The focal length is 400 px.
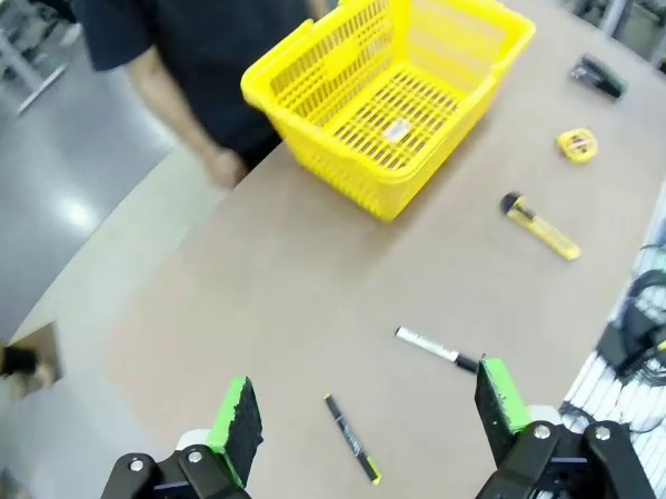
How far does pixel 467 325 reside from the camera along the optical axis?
1.710 ft

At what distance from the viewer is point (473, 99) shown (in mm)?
429

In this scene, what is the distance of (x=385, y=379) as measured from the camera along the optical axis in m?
0.507

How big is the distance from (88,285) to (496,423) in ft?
6.305

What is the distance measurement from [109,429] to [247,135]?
1.337m

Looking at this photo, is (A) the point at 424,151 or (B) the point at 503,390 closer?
(B) the point at 503,390

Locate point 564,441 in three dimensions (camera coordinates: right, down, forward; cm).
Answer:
(6.1, 5.0, 8.5)

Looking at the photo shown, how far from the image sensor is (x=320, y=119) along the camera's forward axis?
62.3 centimetres

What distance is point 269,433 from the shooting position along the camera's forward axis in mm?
495

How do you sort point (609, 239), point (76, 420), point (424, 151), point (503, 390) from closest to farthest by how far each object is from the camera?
point (503, 390), point (424, 151), point (609, 239), point (76, 420)

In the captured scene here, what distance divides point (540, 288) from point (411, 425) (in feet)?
0.872

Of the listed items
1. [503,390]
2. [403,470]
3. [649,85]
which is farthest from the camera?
[649,85]

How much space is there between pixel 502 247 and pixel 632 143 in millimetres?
374

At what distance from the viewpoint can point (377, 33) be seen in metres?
0.600

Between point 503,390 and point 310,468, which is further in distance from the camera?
point 310,468

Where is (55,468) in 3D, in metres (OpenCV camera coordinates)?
(-1.248, 0.970, 1.294)

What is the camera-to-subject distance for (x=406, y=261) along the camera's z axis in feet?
1.849

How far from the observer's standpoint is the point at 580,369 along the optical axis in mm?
476

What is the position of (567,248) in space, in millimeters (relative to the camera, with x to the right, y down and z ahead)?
(354, -3, 537)

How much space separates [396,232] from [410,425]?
0.271 meters

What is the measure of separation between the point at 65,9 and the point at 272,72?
339.7 cm

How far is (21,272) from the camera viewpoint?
5.725 feet

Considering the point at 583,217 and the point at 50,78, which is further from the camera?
the point at 50,78
